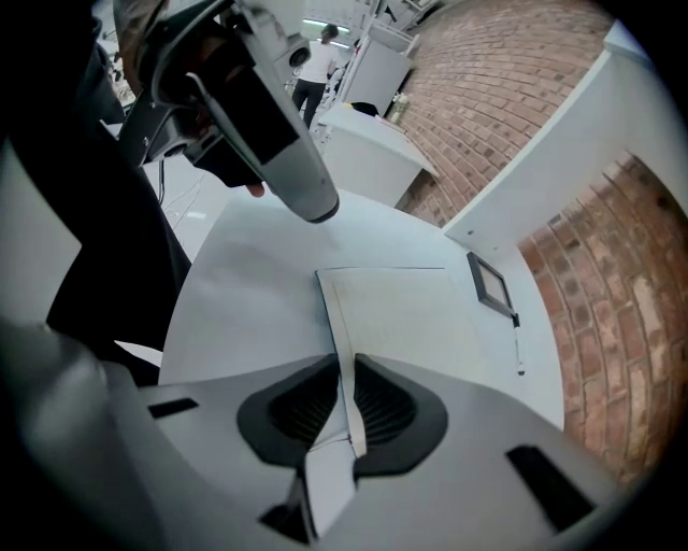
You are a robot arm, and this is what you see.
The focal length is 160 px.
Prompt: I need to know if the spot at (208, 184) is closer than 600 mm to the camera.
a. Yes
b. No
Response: b

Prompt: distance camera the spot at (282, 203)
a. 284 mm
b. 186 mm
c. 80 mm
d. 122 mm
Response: b

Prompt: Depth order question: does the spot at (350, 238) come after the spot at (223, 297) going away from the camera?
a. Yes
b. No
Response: a

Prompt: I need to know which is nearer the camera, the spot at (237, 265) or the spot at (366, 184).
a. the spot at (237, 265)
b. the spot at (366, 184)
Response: a

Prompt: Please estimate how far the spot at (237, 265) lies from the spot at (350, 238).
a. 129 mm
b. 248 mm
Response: a

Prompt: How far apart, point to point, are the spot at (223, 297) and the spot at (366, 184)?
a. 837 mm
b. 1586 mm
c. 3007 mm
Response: a

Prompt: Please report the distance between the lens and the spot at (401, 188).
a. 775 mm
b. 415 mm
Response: a

